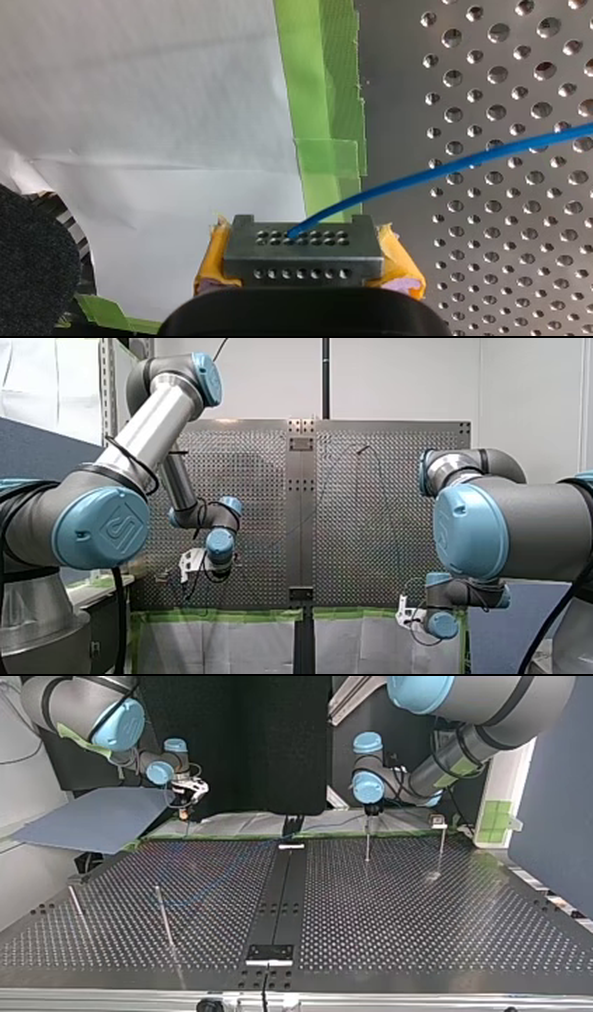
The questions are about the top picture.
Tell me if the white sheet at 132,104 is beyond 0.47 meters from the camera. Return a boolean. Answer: False
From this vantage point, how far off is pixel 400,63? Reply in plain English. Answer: 0.222 meters.
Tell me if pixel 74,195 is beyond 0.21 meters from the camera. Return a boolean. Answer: True
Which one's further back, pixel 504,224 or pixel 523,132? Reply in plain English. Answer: It's pixel 504,224.
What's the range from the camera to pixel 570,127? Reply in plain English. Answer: 0.215 meters.
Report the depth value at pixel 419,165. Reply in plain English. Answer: That's 0.252 meters.
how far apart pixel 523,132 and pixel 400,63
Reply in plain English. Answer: About 0.072 meters, straight-line.
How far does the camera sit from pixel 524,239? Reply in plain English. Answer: 0.261 meters from the camera.
